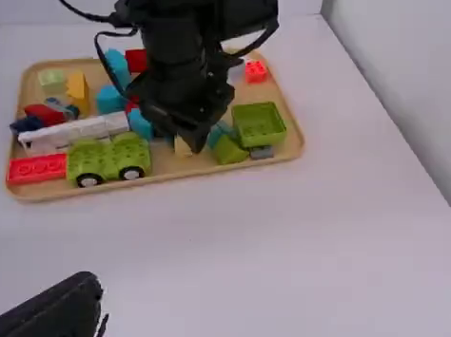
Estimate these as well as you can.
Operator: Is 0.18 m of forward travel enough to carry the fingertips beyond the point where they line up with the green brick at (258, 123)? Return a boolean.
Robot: False
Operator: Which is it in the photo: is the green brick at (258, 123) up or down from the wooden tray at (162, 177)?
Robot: up
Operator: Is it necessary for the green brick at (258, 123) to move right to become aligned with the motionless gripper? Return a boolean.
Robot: True
